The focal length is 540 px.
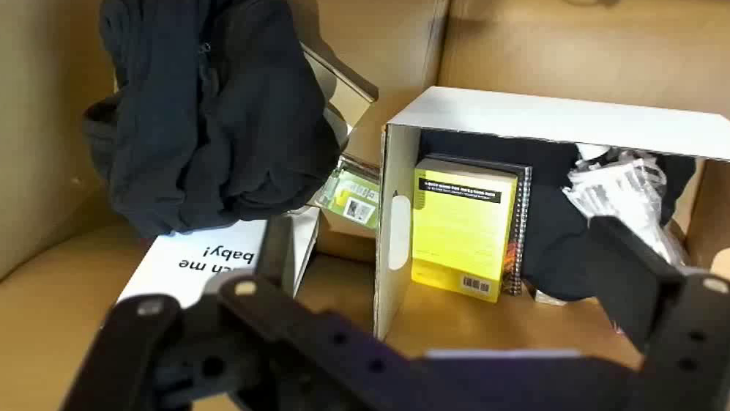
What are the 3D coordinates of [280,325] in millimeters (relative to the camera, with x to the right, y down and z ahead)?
(-16, 22, 100)

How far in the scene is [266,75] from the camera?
69.2 centimetres

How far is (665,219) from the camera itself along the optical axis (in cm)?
72.9

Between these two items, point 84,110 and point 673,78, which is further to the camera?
point 84,110

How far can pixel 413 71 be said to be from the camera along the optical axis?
812mm

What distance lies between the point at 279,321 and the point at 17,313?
78.8 cm

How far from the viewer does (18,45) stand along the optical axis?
0.711 meters

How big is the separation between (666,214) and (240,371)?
0.745 m

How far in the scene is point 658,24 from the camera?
0.746 m

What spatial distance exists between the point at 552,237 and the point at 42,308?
723 mm

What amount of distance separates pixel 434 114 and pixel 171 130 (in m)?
0.341

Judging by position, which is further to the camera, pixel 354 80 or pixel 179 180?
pixel 354 80

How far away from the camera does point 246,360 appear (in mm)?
115

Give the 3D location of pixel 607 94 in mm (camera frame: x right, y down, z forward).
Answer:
(344, -159, 774)

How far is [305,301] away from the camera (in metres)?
0.802

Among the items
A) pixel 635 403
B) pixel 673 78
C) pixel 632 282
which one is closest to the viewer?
pixel 635 403

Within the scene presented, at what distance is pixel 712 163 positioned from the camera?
2.318 feet

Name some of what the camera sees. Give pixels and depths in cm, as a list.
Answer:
- armrest (47, 105): 78.3 cm
- black shirt (208, 111): 70.1 cm
